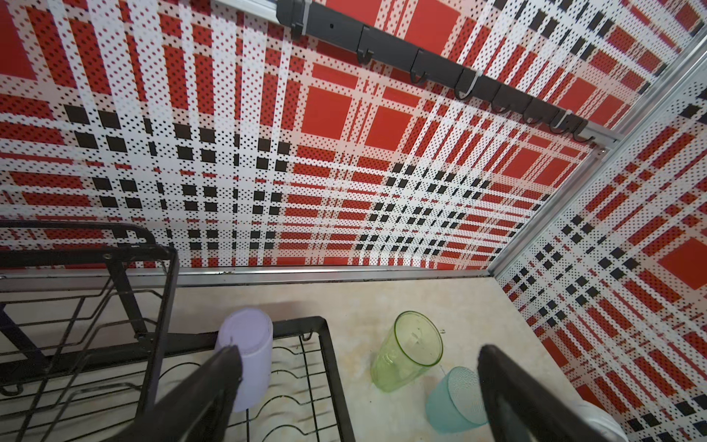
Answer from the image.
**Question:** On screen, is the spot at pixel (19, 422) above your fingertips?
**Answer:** no

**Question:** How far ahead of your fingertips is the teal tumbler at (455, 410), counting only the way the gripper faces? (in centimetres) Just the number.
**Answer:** 15.2

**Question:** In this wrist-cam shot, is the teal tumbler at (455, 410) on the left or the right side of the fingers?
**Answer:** right

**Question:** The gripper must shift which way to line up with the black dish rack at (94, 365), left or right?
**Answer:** left

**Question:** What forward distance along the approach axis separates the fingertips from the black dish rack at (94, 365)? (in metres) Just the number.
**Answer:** 0.146

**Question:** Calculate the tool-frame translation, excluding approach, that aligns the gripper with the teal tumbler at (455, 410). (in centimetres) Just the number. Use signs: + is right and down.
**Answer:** [15.0, 32.9]

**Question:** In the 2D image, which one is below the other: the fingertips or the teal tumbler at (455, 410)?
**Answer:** the teal tumbler at (455, 410)

